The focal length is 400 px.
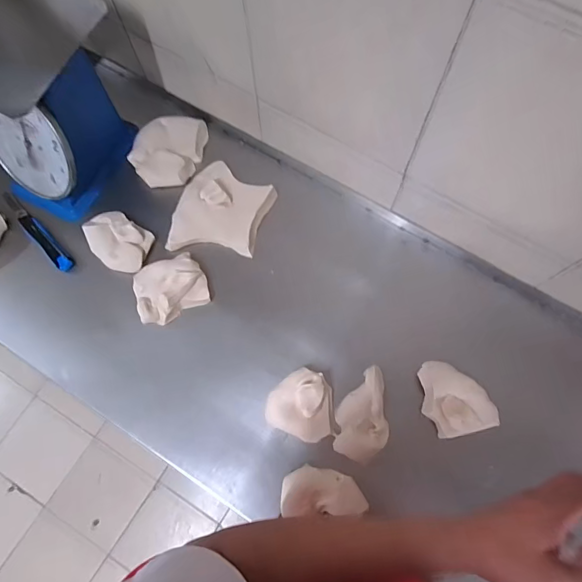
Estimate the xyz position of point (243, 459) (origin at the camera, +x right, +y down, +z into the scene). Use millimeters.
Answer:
(-84, 298, 665)

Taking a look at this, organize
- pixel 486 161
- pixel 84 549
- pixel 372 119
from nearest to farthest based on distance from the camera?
pixel 486 161 < pixel 372 119 < pixel 84 549

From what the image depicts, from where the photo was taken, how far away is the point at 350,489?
605mm

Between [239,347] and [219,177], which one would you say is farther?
[219,177]

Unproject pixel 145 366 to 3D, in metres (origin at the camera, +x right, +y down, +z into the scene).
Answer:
(-0.266, 0.141, 0.712)

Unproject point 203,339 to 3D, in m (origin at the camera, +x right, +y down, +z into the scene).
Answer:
(-0.165, 0.095, 0.741)

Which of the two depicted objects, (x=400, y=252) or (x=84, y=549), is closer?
(x=400, y=252)

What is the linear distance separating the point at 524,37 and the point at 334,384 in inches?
20.92

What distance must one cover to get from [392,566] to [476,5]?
0.546m

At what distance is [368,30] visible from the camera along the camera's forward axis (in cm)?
54.5

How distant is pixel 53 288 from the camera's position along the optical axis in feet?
2.538

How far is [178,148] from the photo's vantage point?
0.856m

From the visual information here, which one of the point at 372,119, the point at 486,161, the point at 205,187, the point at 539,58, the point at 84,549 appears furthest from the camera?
the point at 84,549

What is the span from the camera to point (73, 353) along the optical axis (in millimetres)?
715

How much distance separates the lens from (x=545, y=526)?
1.024 feet

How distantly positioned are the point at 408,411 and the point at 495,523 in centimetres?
40.1

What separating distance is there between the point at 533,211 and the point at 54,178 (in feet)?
2.713

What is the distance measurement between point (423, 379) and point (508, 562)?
38.5 centimetres

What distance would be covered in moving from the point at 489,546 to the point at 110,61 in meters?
1.127

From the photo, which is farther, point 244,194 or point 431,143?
point 244,194

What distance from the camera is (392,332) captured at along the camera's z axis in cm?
77.5

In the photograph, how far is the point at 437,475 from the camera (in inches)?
26.47

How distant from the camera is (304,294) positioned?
784mm
